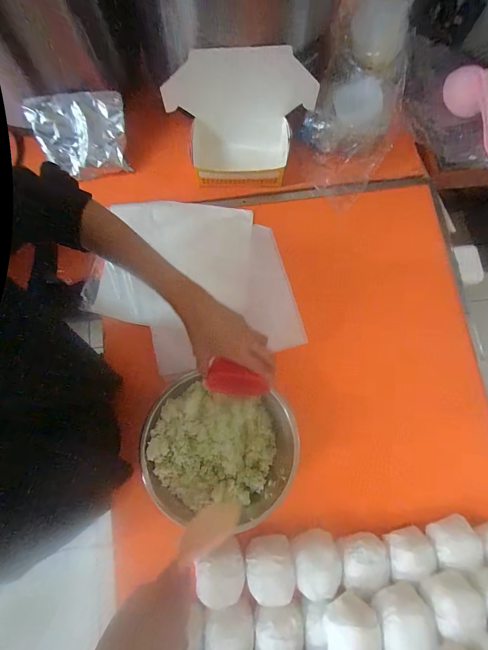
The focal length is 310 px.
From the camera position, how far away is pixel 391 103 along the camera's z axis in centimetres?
62.5

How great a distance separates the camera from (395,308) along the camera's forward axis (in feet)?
2.180

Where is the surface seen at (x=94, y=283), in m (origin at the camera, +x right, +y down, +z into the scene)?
(-0.266, -0.073, 0.556)

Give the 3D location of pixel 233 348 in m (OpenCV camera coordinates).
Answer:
(-0.013, 0.029, 0.383)

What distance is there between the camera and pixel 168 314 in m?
0.584

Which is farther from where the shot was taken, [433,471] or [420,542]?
[433,471]

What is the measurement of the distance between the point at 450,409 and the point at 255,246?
19.79 inches

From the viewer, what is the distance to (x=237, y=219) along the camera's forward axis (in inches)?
24.05

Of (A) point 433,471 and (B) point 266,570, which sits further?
(A) point 433,471

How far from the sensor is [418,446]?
0.630 m

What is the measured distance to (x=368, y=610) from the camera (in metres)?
0.427

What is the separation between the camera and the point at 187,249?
631 millimetres

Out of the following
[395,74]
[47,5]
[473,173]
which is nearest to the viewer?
[47,5]

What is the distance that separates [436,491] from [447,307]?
0.348 meters

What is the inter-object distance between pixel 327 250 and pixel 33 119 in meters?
0.604

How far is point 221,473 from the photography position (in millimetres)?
489

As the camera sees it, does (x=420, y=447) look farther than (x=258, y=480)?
Yes

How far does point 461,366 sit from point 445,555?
324 millimetres

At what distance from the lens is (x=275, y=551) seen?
0.471 meters

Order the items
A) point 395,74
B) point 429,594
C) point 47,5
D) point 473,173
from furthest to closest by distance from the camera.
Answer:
1. point 473,173
2. point 395,74
3. point 47,5
4. point 429,594

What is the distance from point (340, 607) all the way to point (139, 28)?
93.0 centimetres

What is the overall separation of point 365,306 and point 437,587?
1.576 ft

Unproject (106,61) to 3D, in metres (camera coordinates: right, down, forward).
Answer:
(-0.254, -0.485, 0.577)
